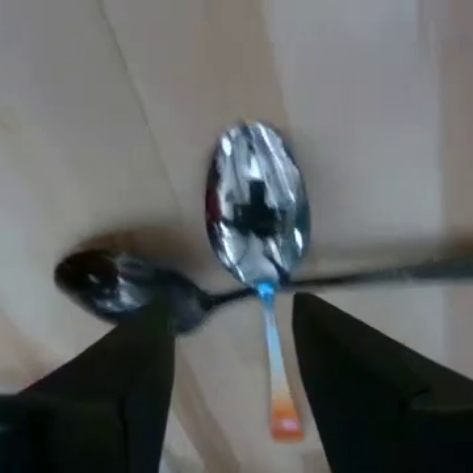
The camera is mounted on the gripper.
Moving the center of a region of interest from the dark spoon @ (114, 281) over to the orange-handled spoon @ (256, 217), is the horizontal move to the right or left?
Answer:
right
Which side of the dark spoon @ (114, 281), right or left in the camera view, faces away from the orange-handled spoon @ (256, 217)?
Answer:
left
